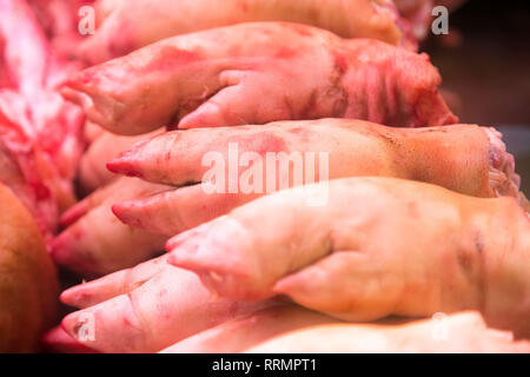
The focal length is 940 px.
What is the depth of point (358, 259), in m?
0.350
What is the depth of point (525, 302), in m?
0.375
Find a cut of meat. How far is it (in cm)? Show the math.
Pixel: (260, 83)
Opposite edges: (63, 90), (441, 79)
Apparent size = √((441 − 63)² + (90 − 79)²) = 378 px
Real size ≈ 18.0 cm
Depth = focal length × real size ÷ apparent size = 940 × 18.0 ÷ 378 = 44.8 cm
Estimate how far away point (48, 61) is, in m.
0.601
